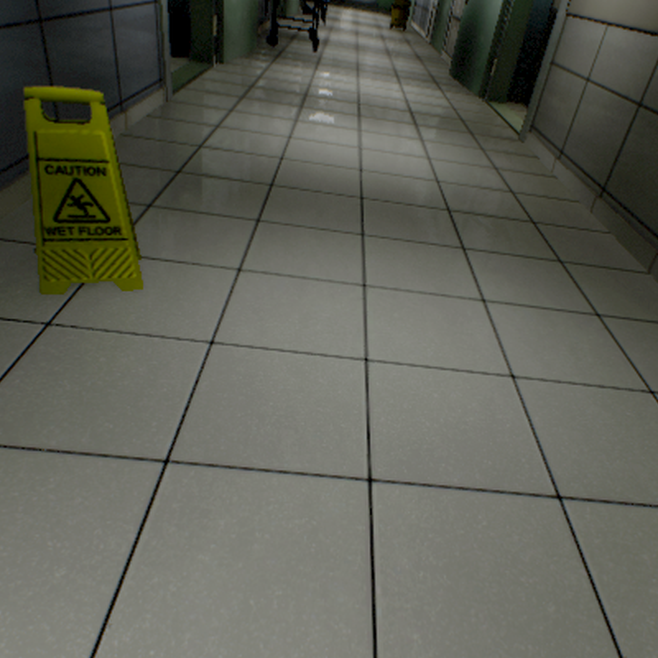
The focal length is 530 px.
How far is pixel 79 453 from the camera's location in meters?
1.29

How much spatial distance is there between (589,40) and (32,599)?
4361mm

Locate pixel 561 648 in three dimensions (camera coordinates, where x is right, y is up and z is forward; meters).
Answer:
(0.47, -0.64, 1.00)

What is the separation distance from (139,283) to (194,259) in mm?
306

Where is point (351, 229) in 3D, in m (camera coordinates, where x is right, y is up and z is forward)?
(0.12, 0.48, 2.59)

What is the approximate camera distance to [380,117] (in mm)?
4697

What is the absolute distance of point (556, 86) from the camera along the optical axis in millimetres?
4114

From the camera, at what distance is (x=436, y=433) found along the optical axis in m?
1.47

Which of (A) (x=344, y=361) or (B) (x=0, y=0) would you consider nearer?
(A) (x=344, y=361)

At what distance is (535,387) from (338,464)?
77 centimetres

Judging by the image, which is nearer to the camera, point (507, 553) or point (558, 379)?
point (507, 553)

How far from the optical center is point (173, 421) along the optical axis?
4.62 feet

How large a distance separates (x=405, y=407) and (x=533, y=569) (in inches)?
22.2

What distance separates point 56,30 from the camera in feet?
8.39

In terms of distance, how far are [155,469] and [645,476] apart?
1318mm

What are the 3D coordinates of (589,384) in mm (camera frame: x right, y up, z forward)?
(902, -193, 1753)

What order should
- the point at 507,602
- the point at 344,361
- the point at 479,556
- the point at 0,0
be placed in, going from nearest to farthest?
1. the point at 507,602
2. the point at 479,556
3. the point at 344,361
4. the point at 0,0

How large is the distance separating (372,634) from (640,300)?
203 cm

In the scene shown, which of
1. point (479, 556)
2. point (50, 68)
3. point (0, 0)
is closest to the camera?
point (479, 556)

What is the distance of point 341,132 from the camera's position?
13.4ft

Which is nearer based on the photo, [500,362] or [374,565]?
[374,565]

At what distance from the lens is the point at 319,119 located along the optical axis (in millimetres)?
4348

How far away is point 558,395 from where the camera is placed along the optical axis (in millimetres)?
1681
